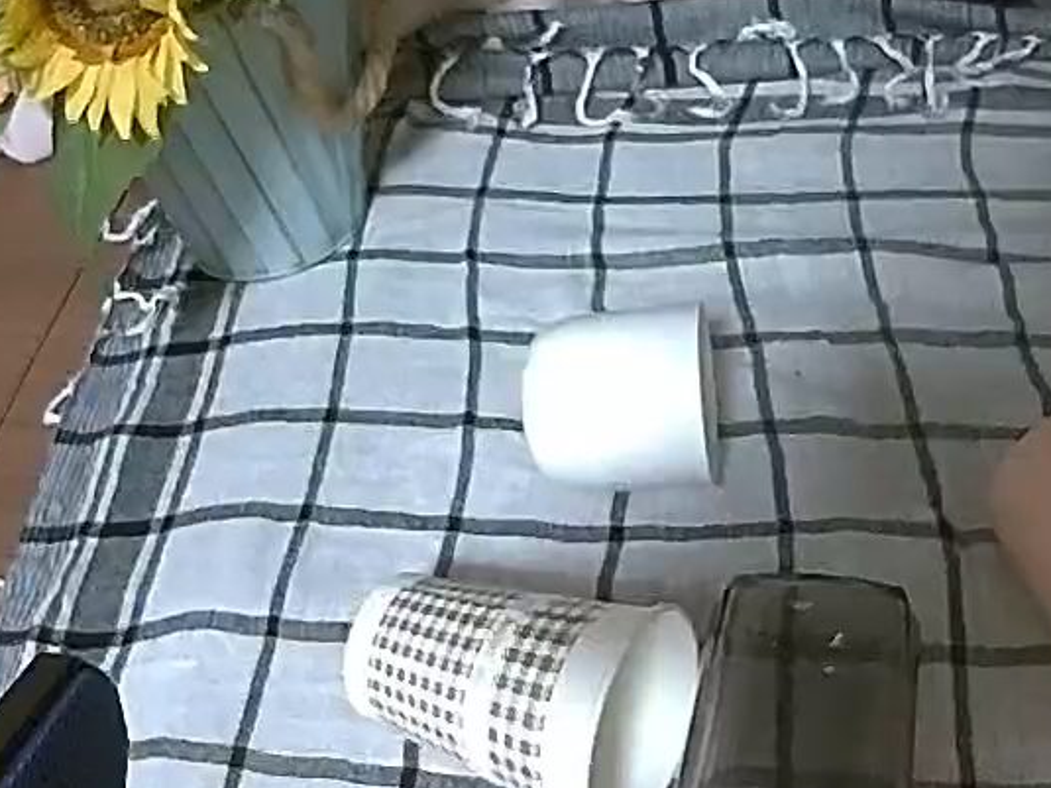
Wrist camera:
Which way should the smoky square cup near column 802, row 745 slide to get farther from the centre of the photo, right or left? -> right
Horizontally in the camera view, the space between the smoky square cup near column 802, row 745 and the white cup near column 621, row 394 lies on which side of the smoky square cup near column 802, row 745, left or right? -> left
